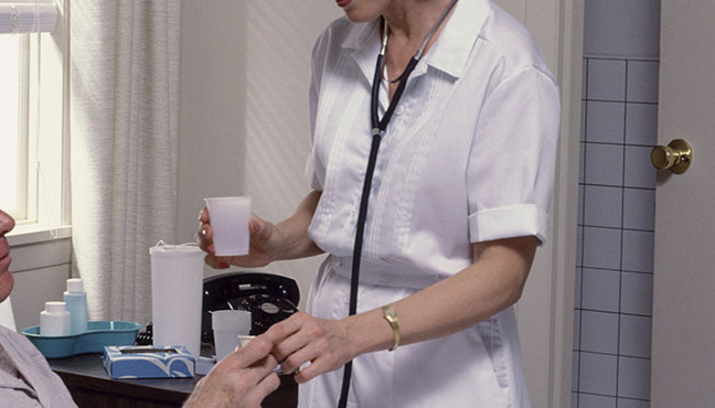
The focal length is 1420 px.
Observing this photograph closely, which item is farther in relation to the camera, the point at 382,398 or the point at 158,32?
the point at 158,32

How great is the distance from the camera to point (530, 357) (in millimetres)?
3101

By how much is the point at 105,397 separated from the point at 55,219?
77 centimetres

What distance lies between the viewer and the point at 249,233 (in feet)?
6.94

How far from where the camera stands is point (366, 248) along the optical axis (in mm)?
1931

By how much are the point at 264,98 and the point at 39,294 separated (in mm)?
699

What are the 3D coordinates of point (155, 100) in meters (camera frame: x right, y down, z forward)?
(-0.48, -0.24, 3.33)

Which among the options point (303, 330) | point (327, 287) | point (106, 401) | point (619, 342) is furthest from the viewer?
point (619, 342)

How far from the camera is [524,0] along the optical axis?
3.04 metres

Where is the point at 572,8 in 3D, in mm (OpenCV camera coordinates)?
(459, -420, 3048)

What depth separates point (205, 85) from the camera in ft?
11.3

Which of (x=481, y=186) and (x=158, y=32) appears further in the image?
(x=158, y=32)

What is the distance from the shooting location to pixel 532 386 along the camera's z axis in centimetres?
311

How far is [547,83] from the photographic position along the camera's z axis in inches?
74.2

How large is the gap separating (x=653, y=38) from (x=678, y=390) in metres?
1.00

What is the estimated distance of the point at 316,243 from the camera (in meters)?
2.04

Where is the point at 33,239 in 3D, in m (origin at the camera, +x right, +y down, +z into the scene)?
(-0.73, 0.08, 3.16)

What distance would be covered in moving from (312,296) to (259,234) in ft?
0.45

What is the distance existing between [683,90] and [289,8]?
3.00 feet

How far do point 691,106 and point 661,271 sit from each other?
380 millimetres

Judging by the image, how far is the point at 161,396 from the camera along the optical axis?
8.24ft

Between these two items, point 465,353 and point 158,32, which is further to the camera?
point 158,32

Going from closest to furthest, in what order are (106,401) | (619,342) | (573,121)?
(106,401), (573,121), (619,342)
